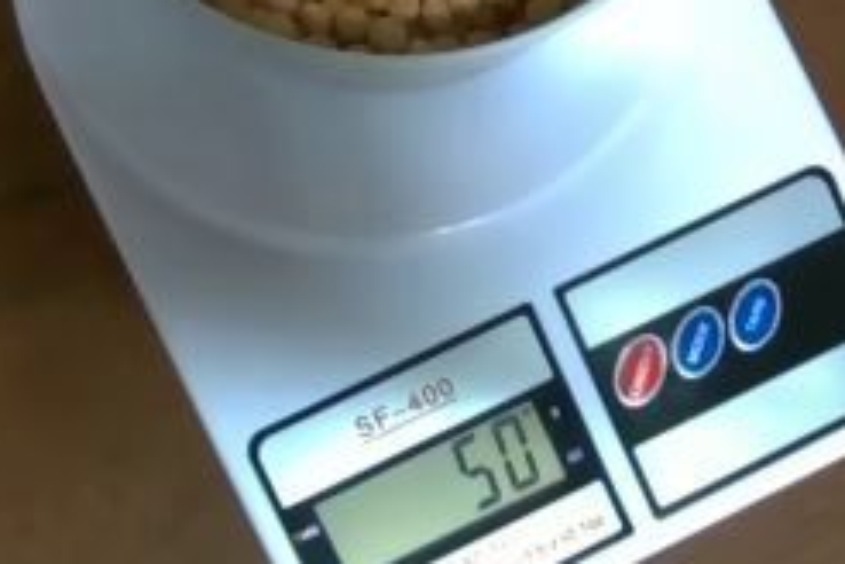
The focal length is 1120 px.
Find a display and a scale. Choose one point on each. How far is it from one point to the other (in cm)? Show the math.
Display: pixel (492, 465), depth ≈ 24.1 cm
Scale: pixel (523, 290), depth ≈ 23.9 cm
Offset across the image ≈ 3.8 cm
Depth offset = 24.1 − 23.9 = 0.2 cm
Straight-line distance = √(offset across the image² + depth offset²) = √(3.8² + 0.2²) = 3.8 cm
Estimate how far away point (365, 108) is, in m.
0.213
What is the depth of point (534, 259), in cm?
23.9
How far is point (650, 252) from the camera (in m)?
0.242
